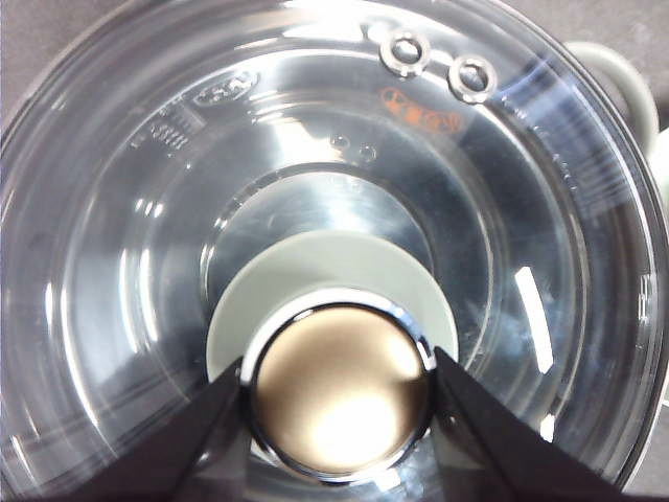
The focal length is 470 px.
> What's the depth of the surface at (x=405, y=165) in this frame? (in millimetres) Roughly is fine.
Approx. 260 mm
> What's the depth of the surface at (x=408, y=428) in this frame? (in millimetres) Roughly is fine.
Approx. 108 mm
> What's the depth of the surface at (x=215, y=476) in this frame? (in millimetres) Roughly is fine.
Approx. 82 mm
> What's the depth of the surface at (x=385, y=433) in this frame? (in millimetres) Roughly is fine.
Approx. 108 mm
> What's the depth of the surface at (x=328, y=111) in this frame? (in millimetres) Roughly is fine.
Approx. 237 mm
> What's the depth of the surface at (x=88, y=374) in this frame? (in millimetres) Roughly is fine.
Approx. 193 mm
